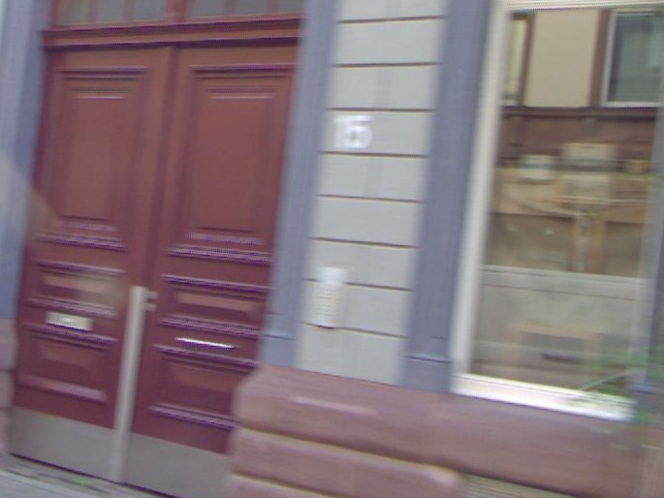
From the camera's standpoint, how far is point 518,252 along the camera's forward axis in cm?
600

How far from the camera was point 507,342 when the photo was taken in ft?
19.8

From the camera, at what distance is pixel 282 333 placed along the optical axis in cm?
568

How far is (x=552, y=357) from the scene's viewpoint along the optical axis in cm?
586

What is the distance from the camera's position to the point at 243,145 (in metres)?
6.22

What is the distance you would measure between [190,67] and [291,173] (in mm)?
1254

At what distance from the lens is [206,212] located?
6.27m

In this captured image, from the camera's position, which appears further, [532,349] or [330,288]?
[532,349]

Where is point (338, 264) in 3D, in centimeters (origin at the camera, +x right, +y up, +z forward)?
(3, -9, 556)

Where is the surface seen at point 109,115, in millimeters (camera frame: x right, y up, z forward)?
(-1585, 911, 6683)

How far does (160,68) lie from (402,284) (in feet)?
7.72

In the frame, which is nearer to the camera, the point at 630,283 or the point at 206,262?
the point at 630,283

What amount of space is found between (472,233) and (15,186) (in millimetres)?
3332

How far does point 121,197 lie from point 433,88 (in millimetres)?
2379

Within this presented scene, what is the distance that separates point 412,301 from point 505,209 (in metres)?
1.05

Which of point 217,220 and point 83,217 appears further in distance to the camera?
point 83,217

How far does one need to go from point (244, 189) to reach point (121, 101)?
1.22 metres

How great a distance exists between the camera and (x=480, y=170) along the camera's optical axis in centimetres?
553

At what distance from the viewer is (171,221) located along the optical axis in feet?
20.8

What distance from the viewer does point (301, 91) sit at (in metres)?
5.83

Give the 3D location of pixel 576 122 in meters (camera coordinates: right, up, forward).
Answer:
(2.41, 1.20, 10.08)

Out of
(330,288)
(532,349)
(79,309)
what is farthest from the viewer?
(79,309)

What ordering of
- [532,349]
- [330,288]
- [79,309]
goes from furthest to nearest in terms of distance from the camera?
[79,309]
[532,349]
[330,288]
